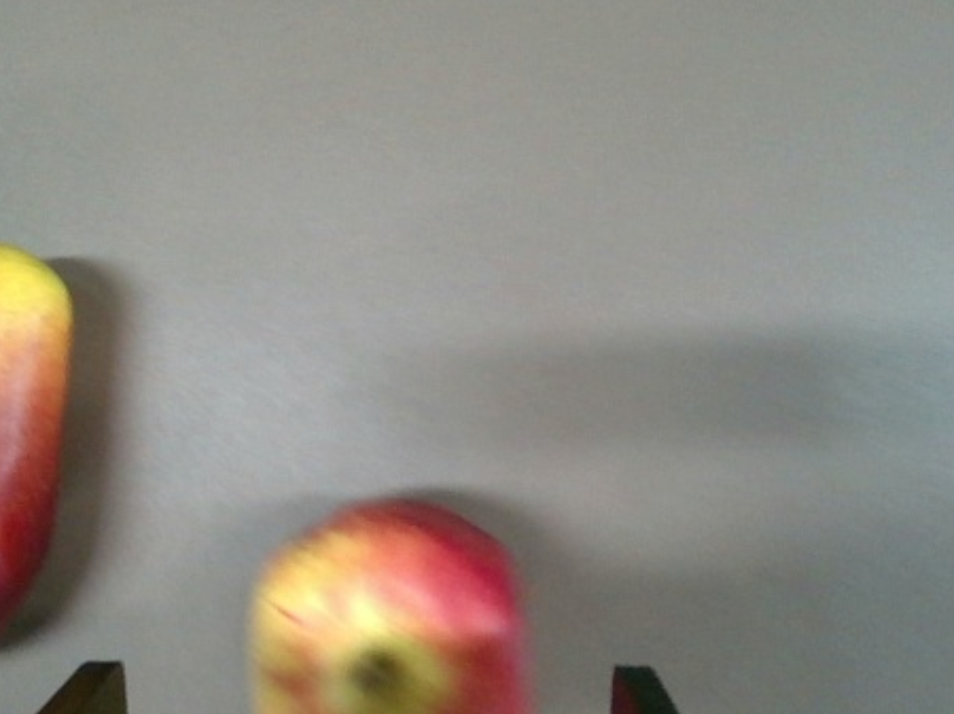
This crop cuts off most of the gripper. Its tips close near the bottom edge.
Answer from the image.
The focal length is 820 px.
From the fingertips, the distance to the apple located at (393, 691) comes to 12 mm.
